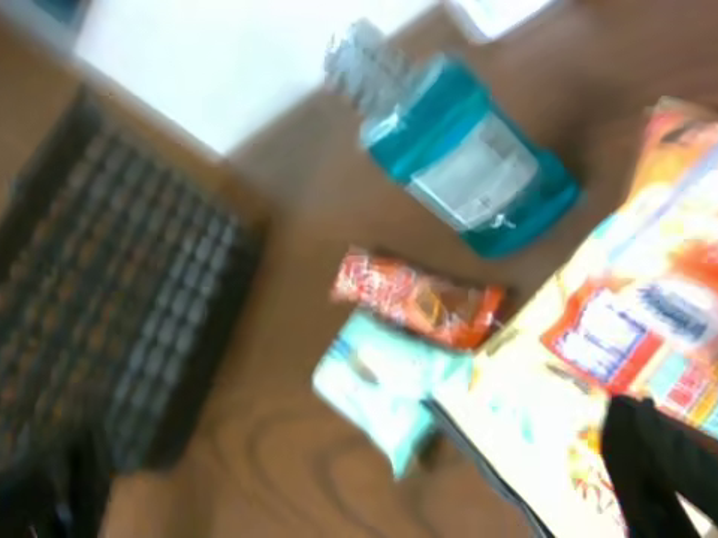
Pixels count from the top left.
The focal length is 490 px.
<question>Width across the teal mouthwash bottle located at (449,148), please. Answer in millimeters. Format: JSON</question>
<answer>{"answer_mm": 68}</answer>
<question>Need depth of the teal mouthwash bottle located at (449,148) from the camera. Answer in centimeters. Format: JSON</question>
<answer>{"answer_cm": 26}</answer>
